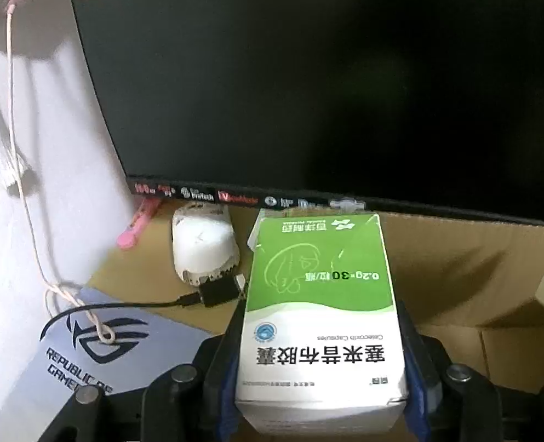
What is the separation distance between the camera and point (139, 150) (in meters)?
0.227

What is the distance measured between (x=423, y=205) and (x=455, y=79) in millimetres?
79

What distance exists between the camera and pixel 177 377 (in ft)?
0.252

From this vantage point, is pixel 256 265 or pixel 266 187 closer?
pixel 256 265

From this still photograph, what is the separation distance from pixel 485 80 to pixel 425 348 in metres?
0.123

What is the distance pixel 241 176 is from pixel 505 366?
0.231 m

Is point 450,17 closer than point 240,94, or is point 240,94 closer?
point 450,17

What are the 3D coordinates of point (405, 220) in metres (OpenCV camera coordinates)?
(0.071, 0.000, 0.171)

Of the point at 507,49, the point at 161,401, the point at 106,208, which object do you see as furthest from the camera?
the point at 106,208

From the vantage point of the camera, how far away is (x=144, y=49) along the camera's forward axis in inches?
6.68

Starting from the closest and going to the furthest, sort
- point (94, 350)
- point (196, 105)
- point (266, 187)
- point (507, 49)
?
point (507, 49), point (196, 105), point (266, 187), point (94, 350)

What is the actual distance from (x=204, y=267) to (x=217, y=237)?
29mm

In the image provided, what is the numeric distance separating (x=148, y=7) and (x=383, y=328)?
189 millimetres

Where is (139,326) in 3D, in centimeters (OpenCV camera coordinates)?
(-11.4, 8.8, 26.3)

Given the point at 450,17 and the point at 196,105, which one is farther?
the point at 196,105

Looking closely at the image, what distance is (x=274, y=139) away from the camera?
18.7cm

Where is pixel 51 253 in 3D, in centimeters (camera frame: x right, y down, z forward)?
(-23.3, 3.3, 29.9)

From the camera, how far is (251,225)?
34.4 cm

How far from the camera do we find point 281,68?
6.16 inches

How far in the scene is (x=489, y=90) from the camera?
12.6 cm

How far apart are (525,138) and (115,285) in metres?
0.349

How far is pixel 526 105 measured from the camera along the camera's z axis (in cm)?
12.2

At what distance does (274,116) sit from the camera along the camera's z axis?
177 mm
